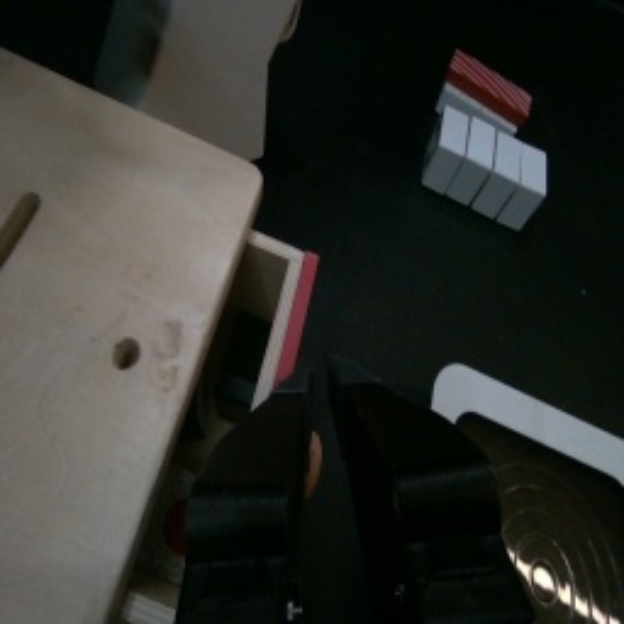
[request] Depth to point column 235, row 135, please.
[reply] 26.9 centimeters
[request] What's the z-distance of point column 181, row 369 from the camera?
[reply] 13.0 centimeters
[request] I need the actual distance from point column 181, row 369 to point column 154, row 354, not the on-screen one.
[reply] 1.0 centimeters
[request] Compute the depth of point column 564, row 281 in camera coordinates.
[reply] 31.9 centimeters
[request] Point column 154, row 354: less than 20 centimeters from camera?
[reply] yes
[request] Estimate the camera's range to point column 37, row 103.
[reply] 15.5 centimeters
